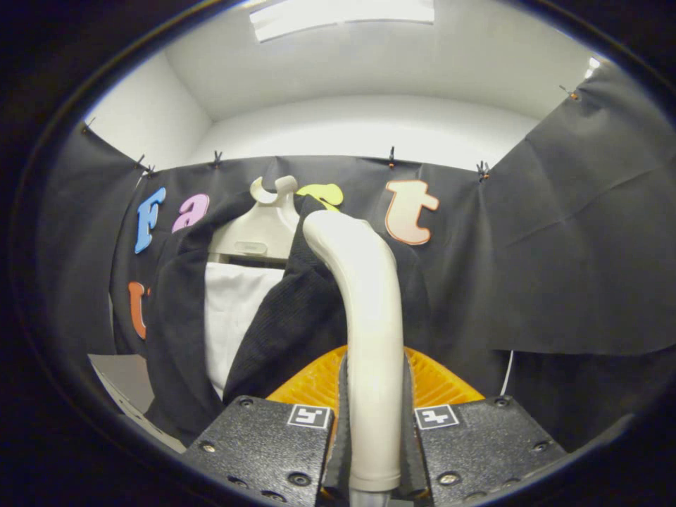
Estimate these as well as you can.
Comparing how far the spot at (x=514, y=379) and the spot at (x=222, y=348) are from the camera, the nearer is the spot at (x=222, y=348).
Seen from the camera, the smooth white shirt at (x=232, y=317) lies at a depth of 22.2cm.
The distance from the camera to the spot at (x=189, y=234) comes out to 26.5cm.
